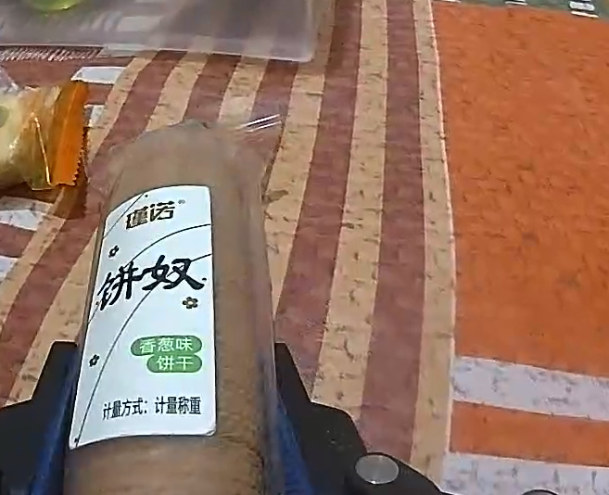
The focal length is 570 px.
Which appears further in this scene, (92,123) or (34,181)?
(92,123)

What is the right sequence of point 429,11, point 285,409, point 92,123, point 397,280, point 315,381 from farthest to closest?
1. point 429,11
2. point 92,123
3. point 397,280
4. point 315,381
5. point 285,409

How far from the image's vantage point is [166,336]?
0.315ft

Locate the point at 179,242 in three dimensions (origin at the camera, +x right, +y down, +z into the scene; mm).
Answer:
(-24, -1, 111)

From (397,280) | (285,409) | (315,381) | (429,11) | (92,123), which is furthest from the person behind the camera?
(429,11)

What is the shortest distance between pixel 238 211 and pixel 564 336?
9.1 cm

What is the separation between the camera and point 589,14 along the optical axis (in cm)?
24.0

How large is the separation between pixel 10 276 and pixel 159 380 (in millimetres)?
86

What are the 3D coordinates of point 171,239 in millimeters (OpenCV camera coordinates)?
(-26, -2, 111)

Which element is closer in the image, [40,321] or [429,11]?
[40,321]

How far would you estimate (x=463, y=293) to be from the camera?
147 mm

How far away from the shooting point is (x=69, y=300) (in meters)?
0.143

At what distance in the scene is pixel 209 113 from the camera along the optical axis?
198mm

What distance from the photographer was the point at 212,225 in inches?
4.58

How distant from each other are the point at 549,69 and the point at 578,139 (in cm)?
4.2

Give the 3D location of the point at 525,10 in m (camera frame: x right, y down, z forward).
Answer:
(0.110, -0.107, 0.241)

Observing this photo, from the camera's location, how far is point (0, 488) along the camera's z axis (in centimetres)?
7.0

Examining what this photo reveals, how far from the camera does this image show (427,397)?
0.127 m

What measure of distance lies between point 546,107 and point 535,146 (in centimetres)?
2.6

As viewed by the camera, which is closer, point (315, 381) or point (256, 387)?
point (256, 387)

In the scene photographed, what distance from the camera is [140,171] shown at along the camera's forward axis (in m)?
0.127

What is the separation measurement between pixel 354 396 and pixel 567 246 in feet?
0.271
